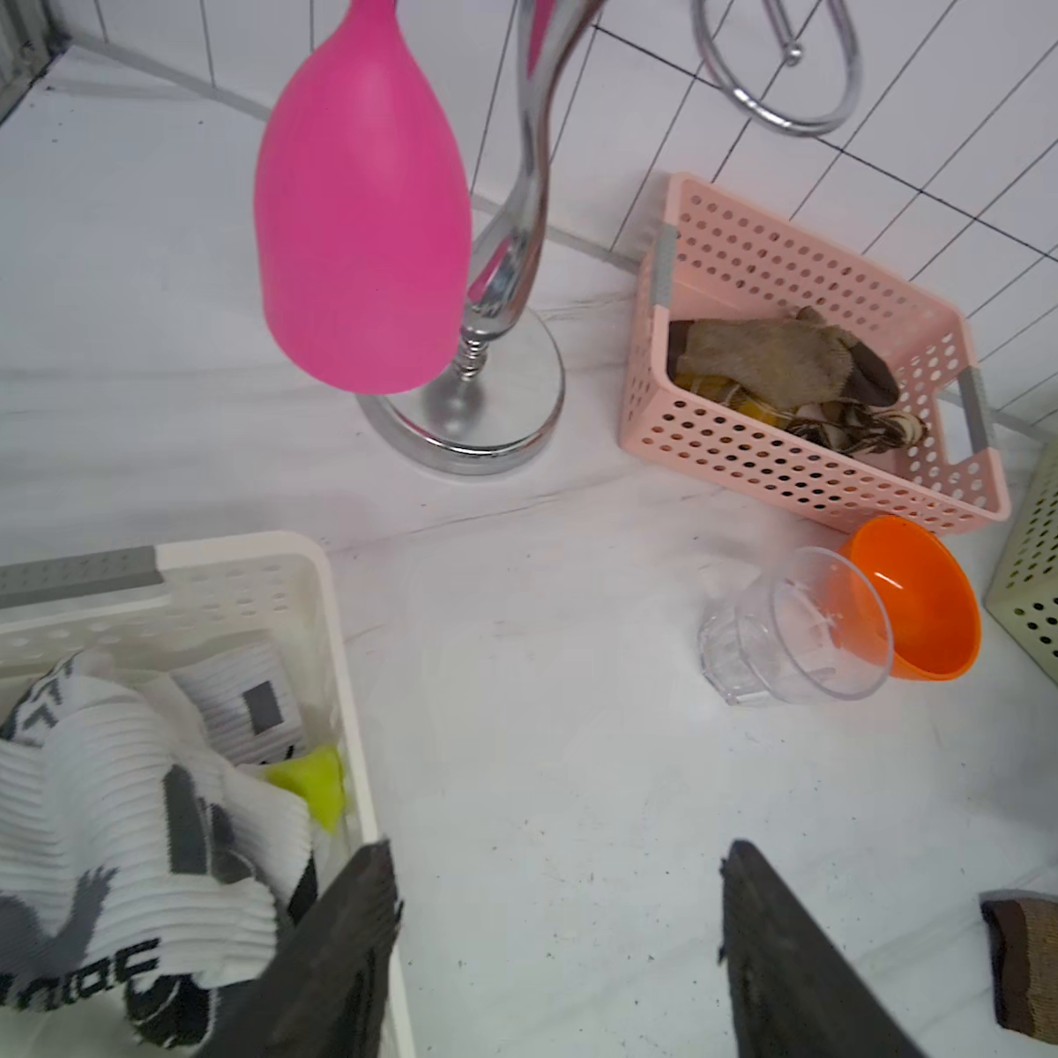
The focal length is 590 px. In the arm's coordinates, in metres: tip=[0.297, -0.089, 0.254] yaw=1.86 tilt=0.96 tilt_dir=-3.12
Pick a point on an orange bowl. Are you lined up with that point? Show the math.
Orange bowl: pixel (915, 575)
Where the gripper would land, going straight down: (369, 843)
Gap right in the image ≈ 0.372 m
Gap up in the image ≈ 0.168 m
Image right, in the arm's axes = (cos(yaw), sin(yaw)) = (cos(1.86), sin(1.86)) = (-0.285, 0.958)
Image up, in the arm's axes = (-sin(yaw), cos(yaw)) = (-0.958, -0.285)
Move = gap right × image right + gap up × image up = 0.372 × (-0.285, 0.958) + 0.168 × (-0.958, -0.285) = (-0.267, 0.308) m
New position = tip + move = (0.297, -0.089) + (-0.267, 0.308) = (0.030, 0.219) m
Distance to move = √((-0.267)² + 0.308²) = 0.408 m
Lined up (within 0.02 m)? 0.408 ≥ 0.02, so no
